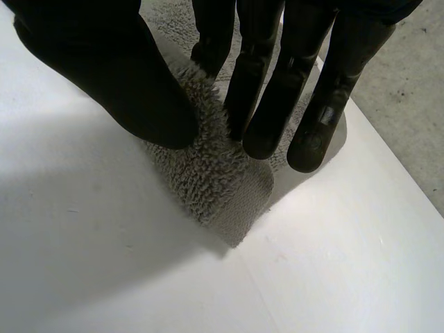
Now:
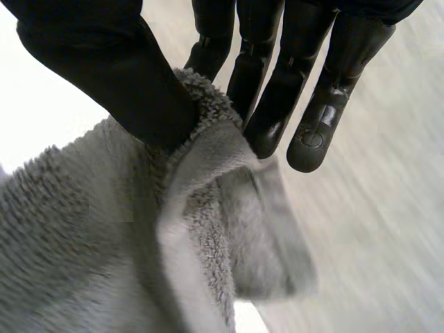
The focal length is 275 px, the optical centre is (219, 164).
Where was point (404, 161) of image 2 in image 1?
out of view
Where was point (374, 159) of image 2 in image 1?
out of view
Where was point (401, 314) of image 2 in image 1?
out of view
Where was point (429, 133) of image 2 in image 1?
out of view
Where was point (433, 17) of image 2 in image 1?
out of view
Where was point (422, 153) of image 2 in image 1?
out of view
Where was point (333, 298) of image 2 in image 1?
out of view
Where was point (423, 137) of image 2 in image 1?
out of view
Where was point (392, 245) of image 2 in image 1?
out of view
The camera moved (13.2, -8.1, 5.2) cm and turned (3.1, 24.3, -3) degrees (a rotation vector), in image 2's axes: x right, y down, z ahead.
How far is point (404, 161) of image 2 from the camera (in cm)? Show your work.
Match in image 1: out of view, so can't triangulate
Estimated depth ~ 48.9 cm
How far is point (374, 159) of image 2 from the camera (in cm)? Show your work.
Match in image 1: out of view, so can't triangulate
Estimated depth ~ 50.4 cm
